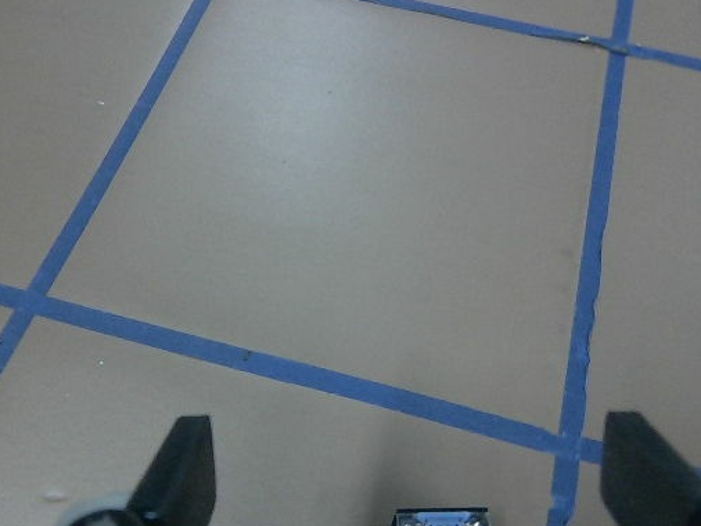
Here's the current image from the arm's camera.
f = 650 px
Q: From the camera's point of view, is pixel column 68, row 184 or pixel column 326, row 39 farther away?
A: Pixel column 326, row 39 lies farther out.
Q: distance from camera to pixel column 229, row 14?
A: Somewhere near 382 millimeters.
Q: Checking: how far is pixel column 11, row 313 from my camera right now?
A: I'd say 286 millimeters.
